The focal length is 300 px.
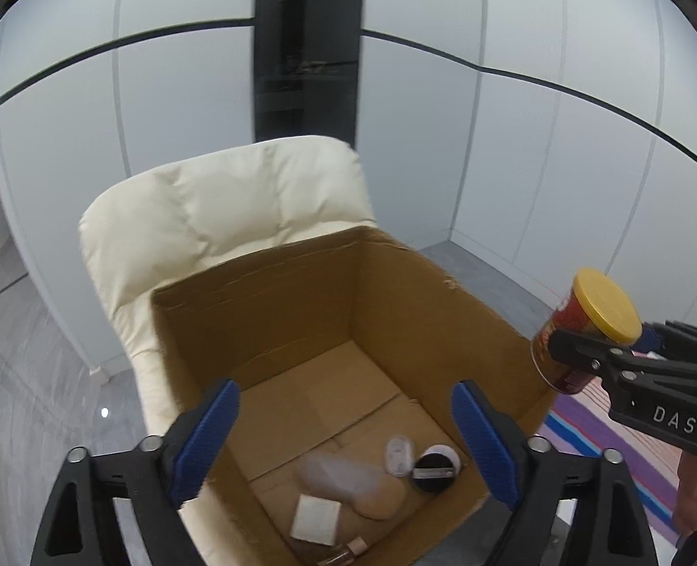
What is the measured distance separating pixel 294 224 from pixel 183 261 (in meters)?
0.21

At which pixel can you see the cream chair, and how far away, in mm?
(221, 203), 429 mm

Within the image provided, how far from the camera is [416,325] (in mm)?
359

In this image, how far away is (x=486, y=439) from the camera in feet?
0.25

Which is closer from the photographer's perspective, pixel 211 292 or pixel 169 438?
pixel 169 438

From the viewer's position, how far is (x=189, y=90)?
566mm

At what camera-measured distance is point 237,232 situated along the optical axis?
18.09 inches

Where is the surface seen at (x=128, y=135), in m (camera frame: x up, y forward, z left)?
(0.387, 0.525, 0.550)

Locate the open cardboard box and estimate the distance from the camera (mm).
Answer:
(259, 309), 350 mm

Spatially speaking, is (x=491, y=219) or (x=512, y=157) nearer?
(x=512, y=157)

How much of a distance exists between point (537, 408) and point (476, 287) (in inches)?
48.10

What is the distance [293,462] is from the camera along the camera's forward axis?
32.0cm

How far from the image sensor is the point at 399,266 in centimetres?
35.1

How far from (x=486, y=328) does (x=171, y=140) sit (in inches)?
31.99

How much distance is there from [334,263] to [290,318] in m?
0.10

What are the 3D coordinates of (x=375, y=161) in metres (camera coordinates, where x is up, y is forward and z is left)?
(0.468, 1.075, -0.105)

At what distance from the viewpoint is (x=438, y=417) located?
0.37 metres

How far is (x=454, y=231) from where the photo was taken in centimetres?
164.9
